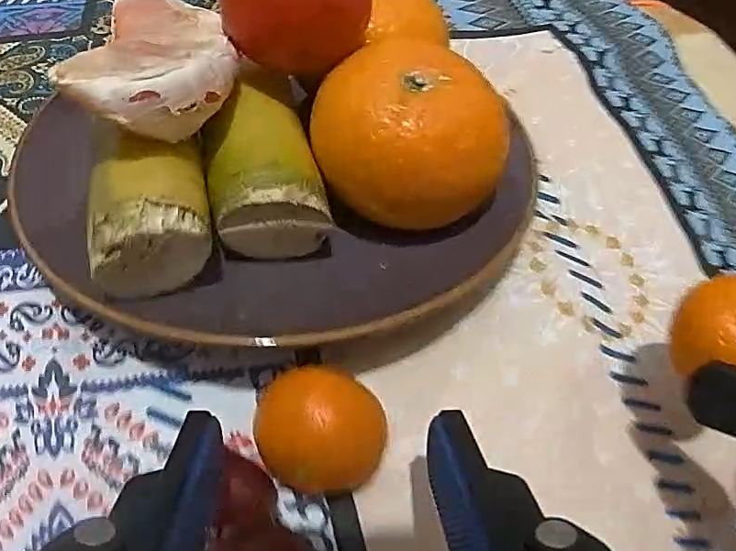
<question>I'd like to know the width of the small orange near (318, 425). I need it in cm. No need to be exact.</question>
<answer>3 cm</answer>
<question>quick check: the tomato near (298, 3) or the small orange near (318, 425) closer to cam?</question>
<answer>The small orange</answer>
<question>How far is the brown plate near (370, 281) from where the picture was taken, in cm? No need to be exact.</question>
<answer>17 cm</answer>
